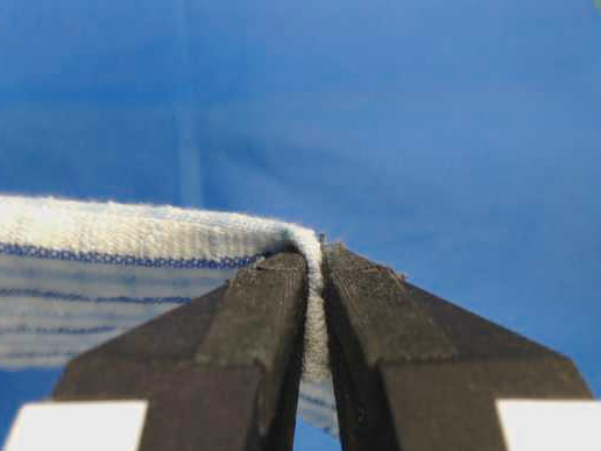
<question>What's the z-distance of the spot at pixel (347, 114) from the camera? Give it in mm. A rough figure will do. Just the number.</question>
<answer>398</answer>
<question>i need the depth for the spot at pixel (429, 422)
Give it in mm. A rough figure will do. Just the number.</question>
<answer>85</answer>
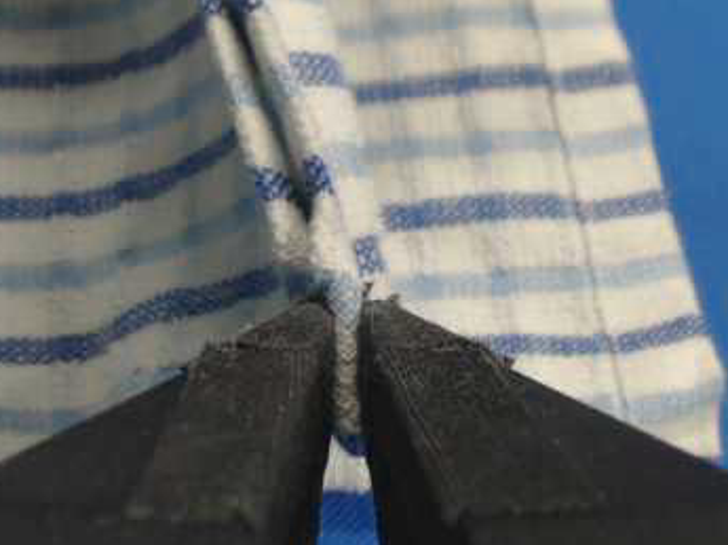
<question>What's the z-distance of the spot at pixel (399, 360) from the camera? Give it in mm. A rough figure will do. Just the number.</question>
<answer>135</answer>
<question>i need the depth for the spot at pixel (28, 1)
Give it in mm. A rough figure will do. Just the number.</question>
<answer>249</answer>
